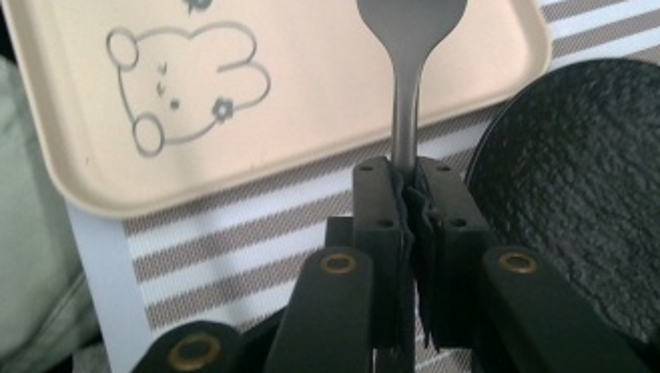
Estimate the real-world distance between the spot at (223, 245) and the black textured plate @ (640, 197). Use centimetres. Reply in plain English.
22.9 cm or so.

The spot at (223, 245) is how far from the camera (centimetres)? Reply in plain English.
Roughly 21.9 cm.

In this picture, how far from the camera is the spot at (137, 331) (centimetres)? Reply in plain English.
Approximately 21.0 cm.

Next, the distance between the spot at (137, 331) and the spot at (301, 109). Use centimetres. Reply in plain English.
They're about 13.2 cm apart.

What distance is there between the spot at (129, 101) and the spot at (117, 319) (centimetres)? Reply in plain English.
Roughly 10.4 cm in a straight line.

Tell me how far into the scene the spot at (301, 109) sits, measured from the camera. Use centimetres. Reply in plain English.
22.9 cm.

